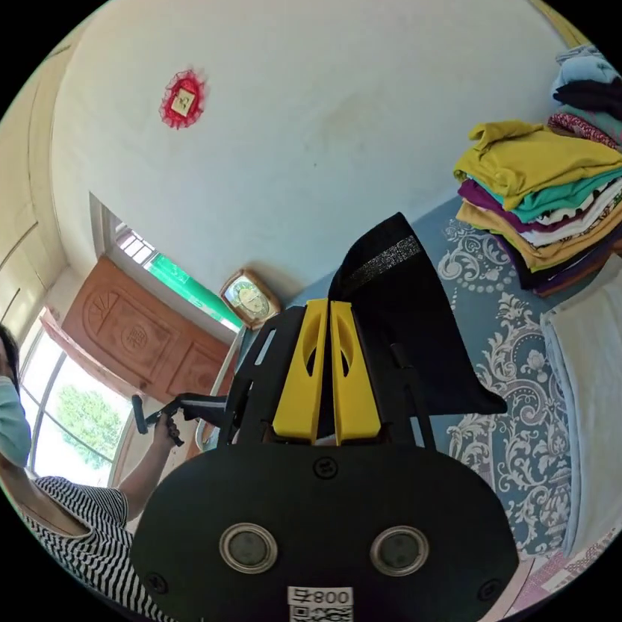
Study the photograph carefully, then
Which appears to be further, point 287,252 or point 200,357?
point 200,357

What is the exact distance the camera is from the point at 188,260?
1.159m

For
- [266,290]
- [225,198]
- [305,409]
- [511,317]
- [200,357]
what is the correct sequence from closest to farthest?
[305,409] < [511,317] < [225,198] < [266,290] < [200,357]

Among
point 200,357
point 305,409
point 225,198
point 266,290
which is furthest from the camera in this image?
point 200,357

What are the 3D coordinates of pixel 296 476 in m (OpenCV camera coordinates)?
(-0.004, 0.042, 0.043)

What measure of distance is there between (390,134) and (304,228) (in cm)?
48.4

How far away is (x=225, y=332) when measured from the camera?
2.200 m

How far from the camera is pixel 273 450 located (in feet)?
0.162

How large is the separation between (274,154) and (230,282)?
696 millimetres

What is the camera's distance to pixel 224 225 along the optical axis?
905 mm

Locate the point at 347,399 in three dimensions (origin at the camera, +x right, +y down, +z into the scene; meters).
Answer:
(0.012, 0.031, 0.068)

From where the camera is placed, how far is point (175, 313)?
1.933 meters

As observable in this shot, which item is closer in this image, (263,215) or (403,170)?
(403,170)

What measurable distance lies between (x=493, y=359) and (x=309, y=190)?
29.70 inches

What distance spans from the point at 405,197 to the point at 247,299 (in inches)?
37.00

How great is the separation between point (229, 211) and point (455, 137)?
92.2 cm

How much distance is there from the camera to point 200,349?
1993 mm

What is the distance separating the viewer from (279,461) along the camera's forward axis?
0.154 feet

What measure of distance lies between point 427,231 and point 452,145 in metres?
0.311

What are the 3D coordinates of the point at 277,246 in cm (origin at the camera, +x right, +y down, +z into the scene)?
(-15.7, -29.5, 93.7)

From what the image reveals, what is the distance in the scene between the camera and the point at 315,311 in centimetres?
10.7

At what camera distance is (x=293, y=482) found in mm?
42

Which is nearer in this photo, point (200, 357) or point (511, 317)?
point (511, 317)
